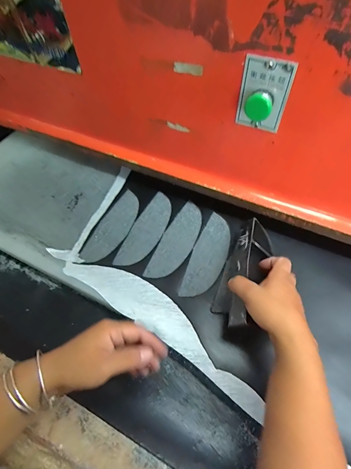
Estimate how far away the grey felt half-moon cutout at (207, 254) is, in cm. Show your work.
Endpoints: (221, 216), (188, 297)
True size ≈ 16.1 cm
Size in the image = √((221 − 188)² + (297 − 216)²) = 87 px
Focal length ≈ 280 px
Depth = focal length × true size ÷ size in the image = 280 × 16.1 ÷ 87 = 51.8 cm
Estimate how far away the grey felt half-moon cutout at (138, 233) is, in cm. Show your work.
Endpoints: (164, 194), (122, 266)
True size ≈ 16.2 cm
Size in the image = √((164 − 122)² + (266 − 194)²) = 83 px
Depth = focal length × true size ÷ size in the image = 280 × 16.2 ÷ 83 = 54.7 cm
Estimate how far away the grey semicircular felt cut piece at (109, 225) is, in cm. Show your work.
Endpoints: (137, 197), (86, 262)
True size ≈ 16.2 cm
Size in the image = √((137 − 86)² + (262 − 197)²) = 83 px
Depth = focal length × true size ÷ size in the image = 280 × 16.2 ÷ 83 = 54.7 cm
